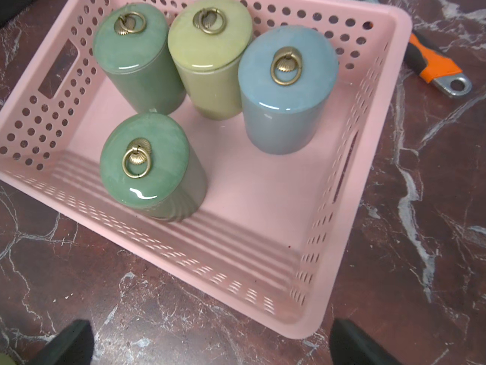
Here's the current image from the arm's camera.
TCP lateral offset to the blue canister at <289, 63> = 2.4 inches right
gripper lateral delta to the pink basket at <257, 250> = 1.8 inches right
wrist-cam fingertip alignment to the yellow canister at <212, 28> = 0.0 inches right, 4.2 inches up
